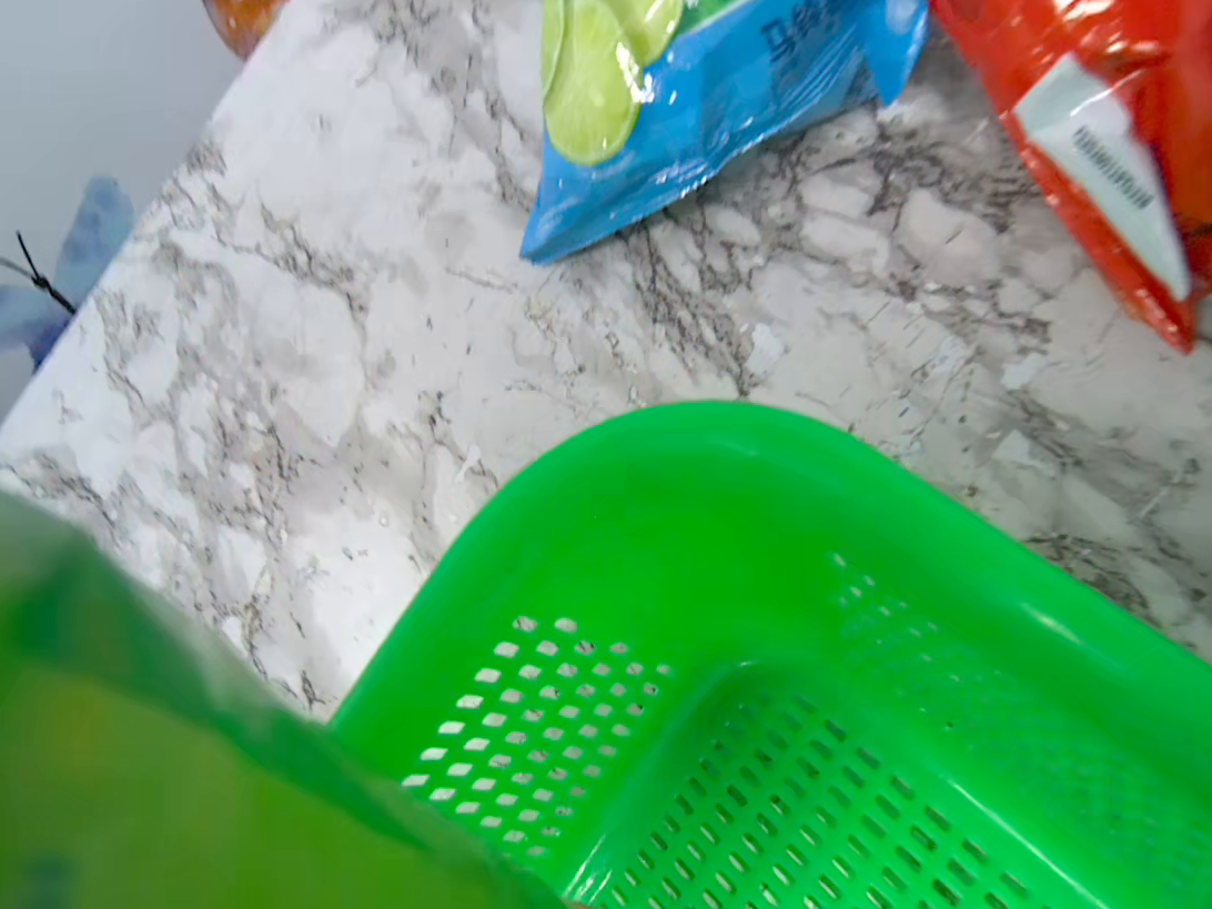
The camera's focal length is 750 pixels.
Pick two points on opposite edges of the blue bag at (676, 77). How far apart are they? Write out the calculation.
True span ≈ 11.8 cm
Edge pixels: (544, 77), (908, 77)
Span in the image = 908 − 544 = 364 px
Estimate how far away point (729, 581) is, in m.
0.188
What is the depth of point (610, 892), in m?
0.230
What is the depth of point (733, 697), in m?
0.228
